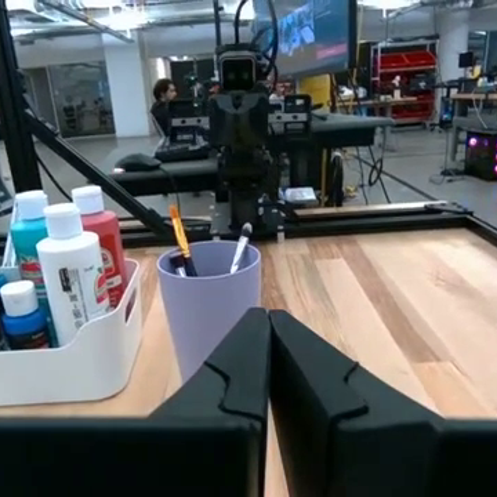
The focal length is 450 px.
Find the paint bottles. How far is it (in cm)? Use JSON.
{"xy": [72, 282], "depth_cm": 35.6}
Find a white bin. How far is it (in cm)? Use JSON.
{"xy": [32, 376], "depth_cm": 37.6}
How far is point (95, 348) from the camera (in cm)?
37.0
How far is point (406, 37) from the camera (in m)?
4.943
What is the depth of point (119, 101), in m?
4.637
